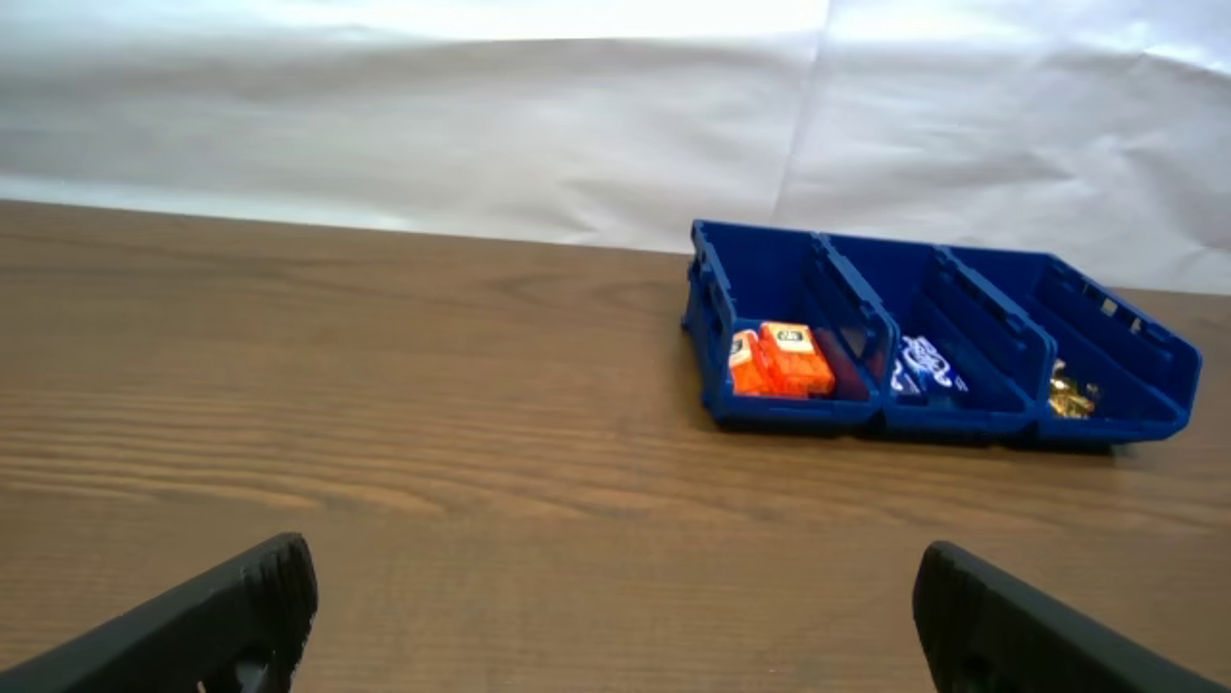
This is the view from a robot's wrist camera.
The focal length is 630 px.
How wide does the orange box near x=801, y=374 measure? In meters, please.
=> 0.040 m
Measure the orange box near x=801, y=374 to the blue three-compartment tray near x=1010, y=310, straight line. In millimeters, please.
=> 140 mm
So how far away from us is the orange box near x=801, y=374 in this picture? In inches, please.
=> 15.6 in
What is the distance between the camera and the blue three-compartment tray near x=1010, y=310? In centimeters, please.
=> 39.4 cm
